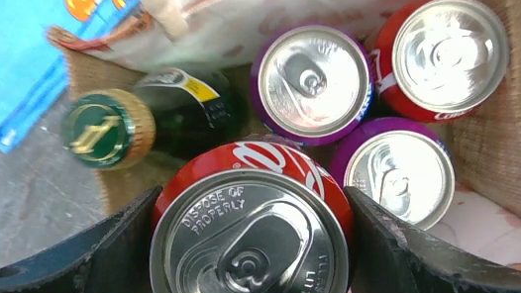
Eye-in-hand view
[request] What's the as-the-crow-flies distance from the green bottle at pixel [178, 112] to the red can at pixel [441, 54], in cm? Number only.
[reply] 12.7
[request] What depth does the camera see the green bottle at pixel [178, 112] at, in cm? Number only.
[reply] 17.5
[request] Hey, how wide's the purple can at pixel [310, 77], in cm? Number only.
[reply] 6.1
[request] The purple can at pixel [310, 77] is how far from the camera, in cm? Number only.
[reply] 19.2
